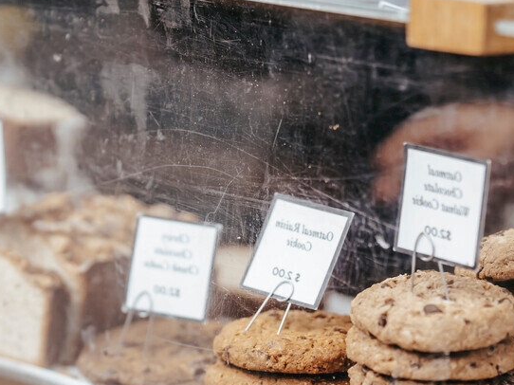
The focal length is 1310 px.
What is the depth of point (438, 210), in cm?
69.9
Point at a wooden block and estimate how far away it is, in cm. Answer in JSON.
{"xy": [468, 20], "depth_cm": 63.2}
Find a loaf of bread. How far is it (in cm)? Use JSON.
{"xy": [23, 126], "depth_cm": 92.2}
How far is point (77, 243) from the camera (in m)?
0.90
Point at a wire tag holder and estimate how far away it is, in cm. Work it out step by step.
Location: (427, 260)
Endpoints: (415, 239), (449, 301)
Apparent span = sqrt((449 - 415)^2 + (301 - 239)^2) = 71 px
Real span ≈ 3.8 cm
Depth = focal length * real span / apparent span = 1310 * 3.8 / 71 = 70.1 cm
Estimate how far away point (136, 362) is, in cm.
84.2
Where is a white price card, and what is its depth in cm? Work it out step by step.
Location: (442, 206)
Endpoints: (439, 151), (446, 263)
Apparent span = sqrt((446 - 439)^2 + (263 - 151)^2) = 112 px
Real span ≈ 6.0 cm
Depth = focal length * real span / apparent span = 1310 * 6.0 / 112 = 70.2 cm
